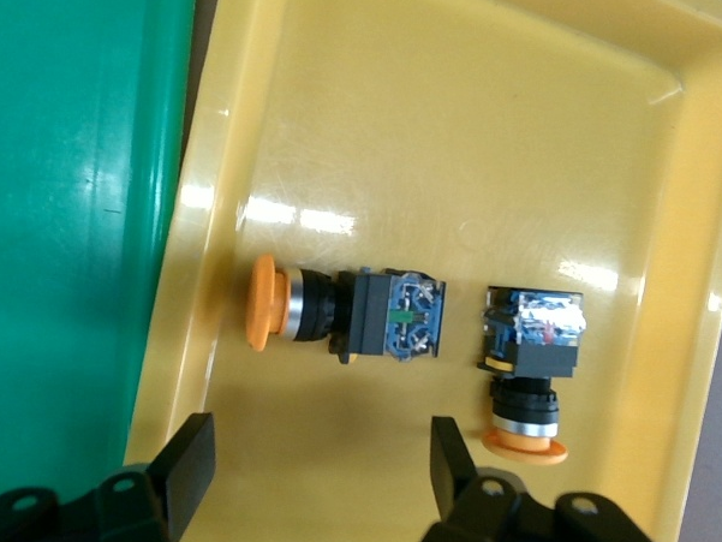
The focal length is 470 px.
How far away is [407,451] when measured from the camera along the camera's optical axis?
22.6 centimetres

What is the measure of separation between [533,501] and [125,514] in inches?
3.72

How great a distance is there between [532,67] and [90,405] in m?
0.255

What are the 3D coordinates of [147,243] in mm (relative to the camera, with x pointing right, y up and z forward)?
(-80, 10, 173)

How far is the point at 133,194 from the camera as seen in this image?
18.3cm

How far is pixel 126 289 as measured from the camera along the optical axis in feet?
0.604

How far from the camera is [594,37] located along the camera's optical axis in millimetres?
237

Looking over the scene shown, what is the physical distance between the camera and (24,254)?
0.179 m

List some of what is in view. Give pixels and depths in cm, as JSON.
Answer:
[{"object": "green tray", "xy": [65, 215], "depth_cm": 18.1}, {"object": "yellow tray", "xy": [473, 120], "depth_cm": 22.4}]

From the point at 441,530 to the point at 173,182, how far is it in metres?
0.145

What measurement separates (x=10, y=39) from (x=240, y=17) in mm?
89

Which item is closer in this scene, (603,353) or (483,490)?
(483,490)

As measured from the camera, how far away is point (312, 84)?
203 millimetres

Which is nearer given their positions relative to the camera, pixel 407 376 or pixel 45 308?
pixel 45 308

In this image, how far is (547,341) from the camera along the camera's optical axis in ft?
0.689

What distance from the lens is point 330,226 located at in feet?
0.687

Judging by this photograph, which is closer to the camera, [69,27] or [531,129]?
[69,27]

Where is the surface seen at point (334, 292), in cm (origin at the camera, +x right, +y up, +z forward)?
(-1.1, -0.9, 18.6)
